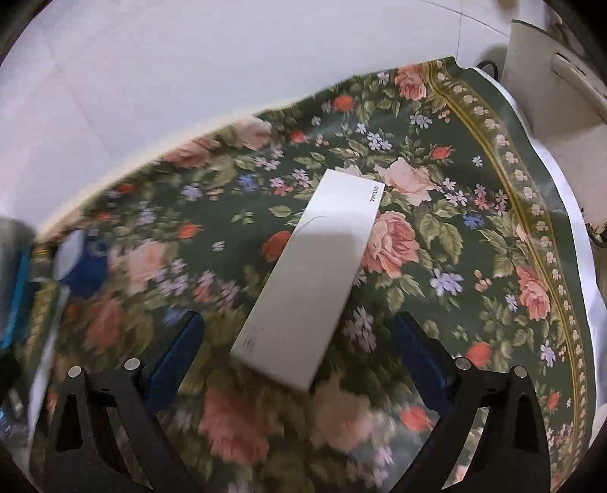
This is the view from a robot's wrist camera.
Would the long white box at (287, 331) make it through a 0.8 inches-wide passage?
no
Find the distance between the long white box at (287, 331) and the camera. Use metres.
0.135
